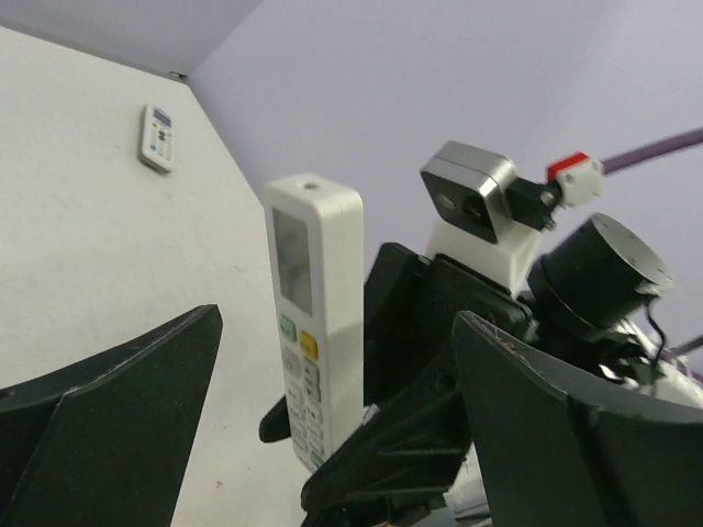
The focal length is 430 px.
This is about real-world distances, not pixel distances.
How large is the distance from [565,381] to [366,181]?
73.3 centimetres

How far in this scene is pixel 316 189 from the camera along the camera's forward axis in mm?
145

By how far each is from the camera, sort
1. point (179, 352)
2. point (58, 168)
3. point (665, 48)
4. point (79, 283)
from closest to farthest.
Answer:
point (179, 352), point (79, 283), point (58, 168), point (665, 48)

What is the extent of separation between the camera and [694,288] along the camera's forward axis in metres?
0.676

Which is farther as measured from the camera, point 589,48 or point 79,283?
point 589,48

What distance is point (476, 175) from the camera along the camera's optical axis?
0.194 m

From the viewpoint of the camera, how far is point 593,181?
19.0 centimetres

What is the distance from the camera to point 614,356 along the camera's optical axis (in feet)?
0.930

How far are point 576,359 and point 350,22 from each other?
702mm

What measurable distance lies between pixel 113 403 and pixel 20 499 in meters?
0.022

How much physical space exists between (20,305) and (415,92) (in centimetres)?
64.0

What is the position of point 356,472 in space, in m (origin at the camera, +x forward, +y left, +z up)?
(0.186, -0.003, -0.088)

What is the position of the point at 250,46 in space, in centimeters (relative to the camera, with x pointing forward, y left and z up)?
(82.0, 18.8, 42.4)

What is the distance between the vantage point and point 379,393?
0.257m

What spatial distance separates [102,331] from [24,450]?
16.27 inches

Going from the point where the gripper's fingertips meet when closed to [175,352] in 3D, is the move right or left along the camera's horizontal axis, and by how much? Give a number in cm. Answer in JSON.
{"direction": "left", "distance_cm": 4.1}

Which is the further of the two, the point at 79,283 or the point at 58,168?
the point at 58,168

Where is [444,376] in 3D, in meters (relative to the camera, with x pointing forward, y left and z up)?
(0.193, -0.042, -0.048)

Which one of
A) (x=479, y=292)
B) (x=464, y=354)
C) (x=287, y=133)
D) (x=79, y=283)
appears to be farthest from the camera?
(x=287, y=133)

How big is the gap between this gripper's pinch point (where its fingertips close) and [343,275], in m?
0.015

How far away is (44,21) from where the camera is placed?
22.83 inches

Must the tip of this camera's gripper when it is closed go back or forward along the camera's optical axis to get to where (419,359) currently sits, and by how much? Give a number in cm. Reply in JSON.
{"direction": "forward", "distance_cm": 8.6}

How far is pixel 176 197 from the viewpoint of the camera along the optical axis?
63.0 cm

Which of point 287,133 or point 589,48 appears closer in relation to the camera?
point 589,48

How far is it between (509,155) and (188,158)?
20.86 inches

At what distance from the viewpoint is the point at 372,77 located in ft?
2.490

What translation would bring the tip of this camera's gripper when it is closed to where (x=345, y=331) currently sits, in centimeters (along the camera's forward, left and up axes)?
(1.5, -0.4, -0.7)
